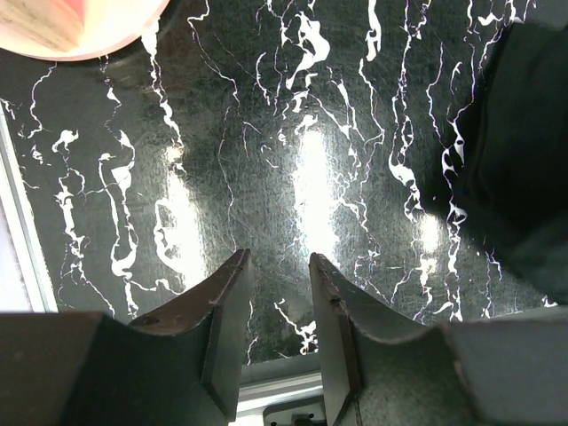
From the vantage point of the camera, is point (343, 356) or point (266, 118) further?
point (266, 118)

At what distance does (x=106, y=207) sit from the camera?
27.9 centimetres

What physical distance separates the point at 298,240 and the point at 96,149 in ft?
0.601

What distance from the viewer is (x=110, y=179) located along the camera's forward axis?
27.5 centimetres

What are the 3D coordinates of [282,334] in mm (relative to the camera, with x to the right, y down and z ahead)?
(-3, 116, 340)

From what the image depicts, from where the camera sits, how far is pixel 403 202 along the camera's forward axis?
330 mm

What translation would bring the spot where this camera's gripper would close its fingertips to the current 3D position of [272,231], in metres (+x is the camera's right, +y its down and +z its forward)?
(-0.010, -0.006, 0.163)

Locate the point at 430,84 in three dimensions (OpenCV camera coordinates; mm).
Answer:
(130, -118, 307)

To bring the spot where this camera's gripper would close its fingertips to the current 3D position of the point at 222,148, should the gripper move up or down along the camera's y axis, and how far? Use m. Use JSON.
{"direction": "up", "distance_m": 0.075}

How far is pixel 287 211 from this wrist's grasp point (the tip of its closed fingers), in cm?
16.3

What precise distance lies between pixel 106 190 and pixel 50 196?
0.042 m

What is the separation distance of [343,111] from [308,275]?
15.3 centimetres

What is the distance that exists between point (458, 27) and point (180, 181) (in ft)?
0.901

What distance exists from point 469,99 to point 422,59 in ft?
0.200

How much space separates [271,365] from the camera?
347 mm

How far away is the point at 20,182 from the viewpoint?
26.3cm

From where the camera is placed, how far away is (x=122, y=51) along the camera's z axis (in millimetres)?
255

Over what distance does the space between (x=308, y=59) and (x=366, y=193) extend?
12.8 centimetres

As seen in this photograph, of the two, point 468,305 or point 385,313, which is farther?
point 468,305

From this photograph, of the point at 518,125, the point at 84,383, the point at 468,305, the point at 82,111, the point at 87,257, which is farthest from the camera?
the point at 468,305

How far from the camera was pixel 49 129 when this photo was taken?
0.258m

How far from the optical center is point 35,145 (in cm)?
25.9

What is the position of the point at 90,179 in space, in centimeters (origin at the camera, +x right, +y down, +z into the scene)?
(-15.4, -2.9, 27.2)

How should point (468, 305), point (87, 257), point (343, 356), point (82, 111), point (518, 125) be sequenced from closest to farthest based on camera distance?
1. point (343, 356)
2. point (82, 111)
3. point (87, 257)
4. point (518, 125)
5. point (468, 305)

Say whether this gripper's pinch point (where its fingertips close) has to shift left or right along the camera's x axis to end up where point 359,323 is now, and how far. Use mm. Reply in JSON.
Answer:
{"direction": "right", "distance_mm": 18}

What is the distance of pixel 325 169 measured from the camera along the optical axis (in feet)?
1.008

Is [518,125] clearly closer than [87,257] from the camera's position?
No
